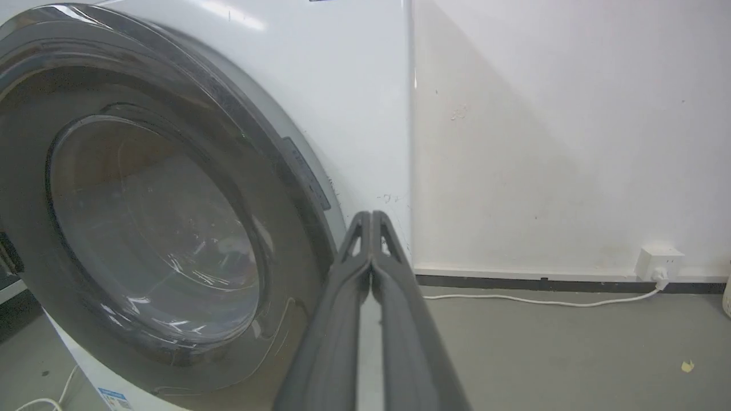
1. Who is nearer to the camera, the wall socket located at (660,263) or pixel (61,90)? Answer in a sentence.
Weighing the wall socket located at (660,263) against pixel (61,90) for camera distance, the nearer is pixel (61,90).
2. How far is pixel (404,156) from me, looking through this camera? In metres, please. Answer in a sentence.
The depth of pixel (404,156) is 0.233 m.
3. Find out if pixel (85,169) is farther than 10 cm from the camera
Yes
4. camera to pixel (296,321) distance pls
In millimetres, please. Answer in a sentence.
Pixel (296,321) sits 268 mm from the camera.
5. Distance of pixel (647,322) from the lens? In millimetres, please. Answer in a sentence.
In this image, the depth of pixel (647,322) is roughly 705 mm.
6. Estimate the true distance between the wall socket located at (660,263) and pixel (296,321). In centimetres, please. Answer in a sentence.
Between the wall socket located at (660,263) and pixel (296,321), the distance is 100.1 cm.
